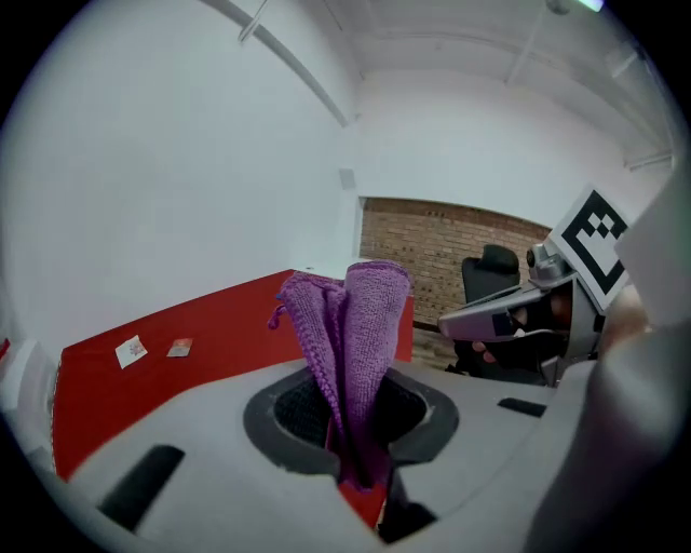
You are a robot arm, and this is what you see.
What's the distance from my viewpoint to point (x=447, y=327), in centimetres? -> Somewhere near 15.1 cm.
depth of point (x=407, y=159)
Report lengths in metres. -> It's roughly 1.467 m from the lens.
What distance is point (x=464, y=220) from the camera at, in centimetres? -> Maybe 150.4 cm.
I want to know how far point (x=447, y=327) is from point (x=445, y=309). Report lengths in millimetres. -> About 1961 mm.
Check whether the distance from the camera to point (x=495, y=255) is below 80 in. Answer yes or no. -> Yes.
